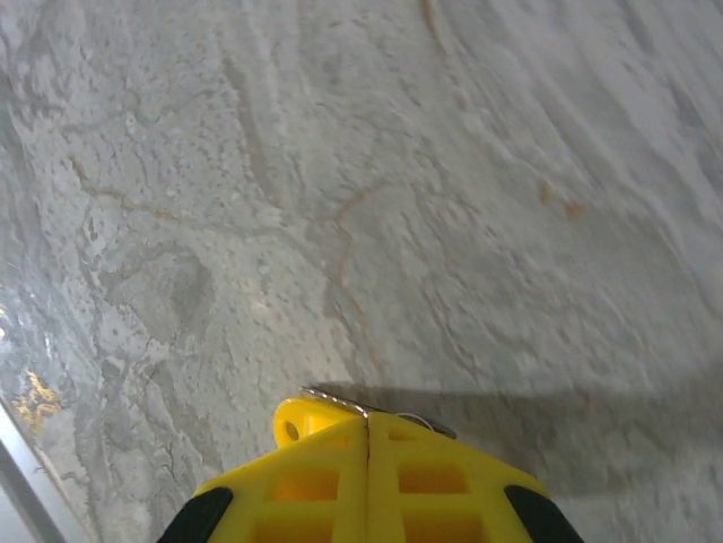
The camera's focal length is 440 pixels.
Which of these two is further from the camera: the point at (704,519), the point at (144,375)? -> It would be the point at (144,375).
Relative to the point at (529,215), how far back does the point at (182,329) sit? -> Around 23 mm deeper.
Does the point at (3,327) sit beyond the 62 mm mark from the camera? Return a boolean. -> True
I'd like the distance from the camera to the point at (177,401). -> The depth is 130 mm.
I need to know: is the point at (433,34) over 90 mm from the camera? Return a boolean. -> True
What distance is there between the point at (529,215) and the point at (182,329)? -> Somewhere around 101 mm.
